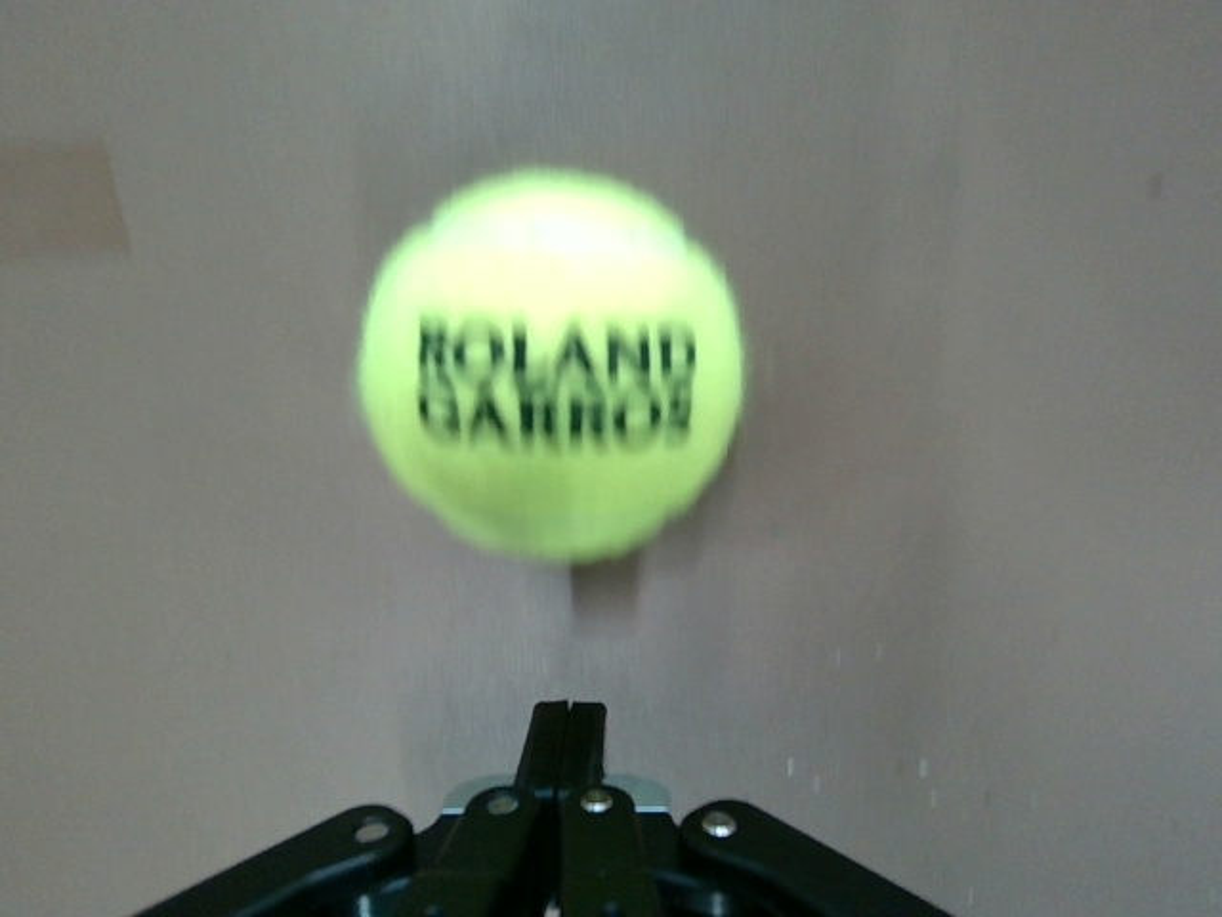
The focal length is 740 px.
the tennis ball at x=548, y=367 grasp width	6.4cm
camera depth of the tennis ball at x=548, y=367	11.0cm
